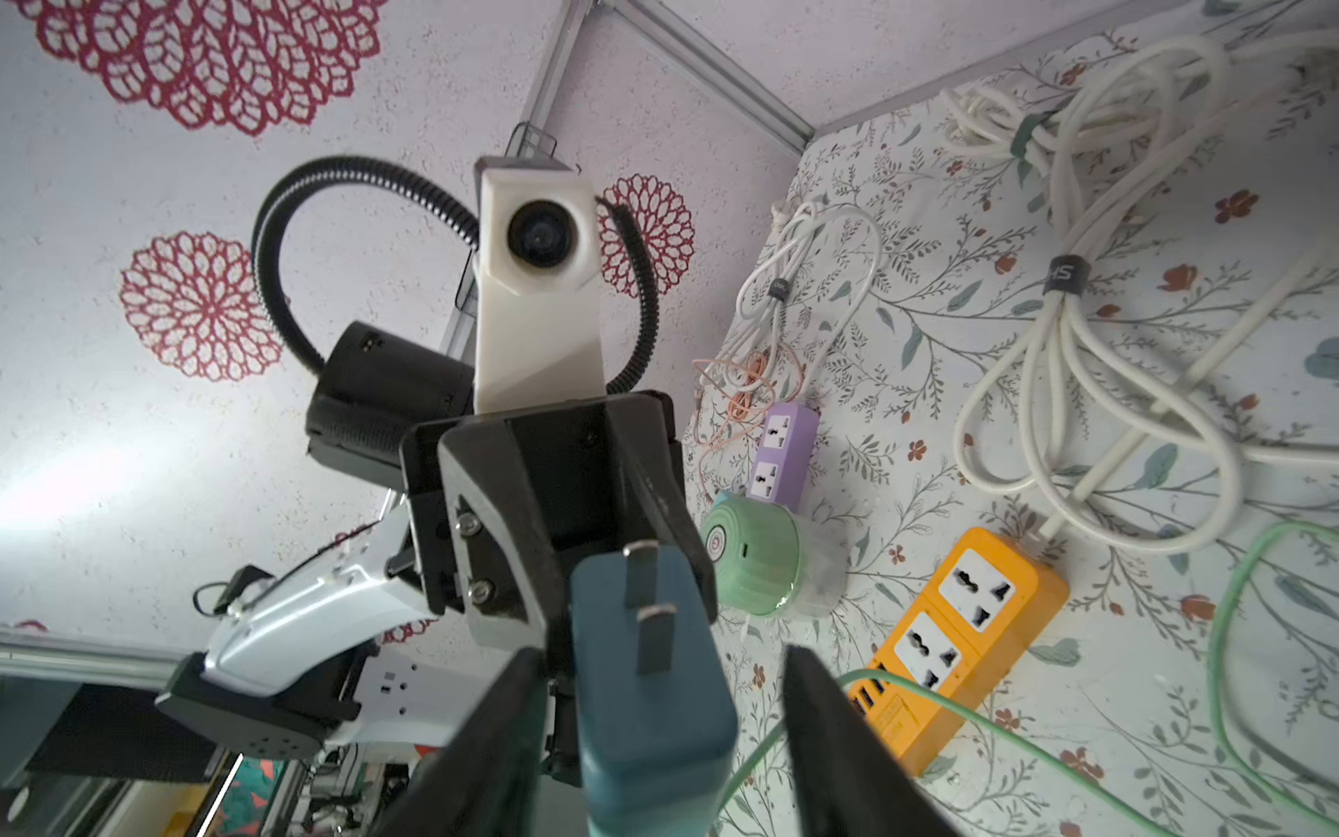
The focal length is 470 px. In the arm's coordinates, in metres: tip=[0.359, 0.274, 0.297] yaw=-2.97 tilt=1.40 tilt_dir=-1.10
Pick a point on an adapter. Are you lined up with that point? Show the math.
Adapter: pixel (644, 674)
Where the gripper would land, going straight down: (666, 676)
Offset right in the image ~ 0.011 m, ignoring height (the point only appears left of the landing spot because of the viewpoint)
Offset up in the image ~ -0.005 m
Image right, in the arm's axes = (cos(yaw), sin(yaw)) = (cos(-2.97), sin(-2.97)) = (-0.985, -0.171)
Image up, in the arm's axes = (-sin(yaw), cos(yaw)) = (0.171, -0.985)
Move = offset right * image right + offset up * image up = 0.011 * (-0.985, -0.171) + (-0.005) * (0.171, -0.985) = (-0.012, 0.003) m
Goal = tip + move = (0.359, 0.274) + (-0.012, 0.003) = (0.347, 0.277) m
Length of the move = sqrt((-0.012)**2 + 0.003**2) = 0.012 m
Lined up (within 0.02 m)? 0.012 < 0.02, so yes
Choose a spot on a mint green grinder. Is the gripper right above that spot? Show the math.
Mint green grinder: pixel (745, 559)
Where the gripper would land, going straight down: (666, 676)
Offset right in the image ~ -0.167 m, ignoring height (the point only appears right of the landing spot because of the viewpoint)
Offset up in the image ~ 0.144 m
Image right, in the arm's axes = (cos(yaw), sin(yaw)) = (cos(-2.97), sin(-2.97)) = (-0.985, -0.171)
Image up, in the arm's axes = (-sin(yaw), cos(yaw)) = (0.171, -0.985)
Move = offset right * image right + offset up * image up = -0.167 * (-0.985, -0.171) + 0.144 * (0.171, -0.985) = (0.189, -0.113) m
Goal = tip + move = (0.359, 0.274) + (0.189, -0.113) = (0.548, 0.161) m
Length of the move = sqrt(0.189**2 + (-0.113)**2) = 0.220 m
Lined up (within 0.02 m)? 0.220 >= 0.02, so no
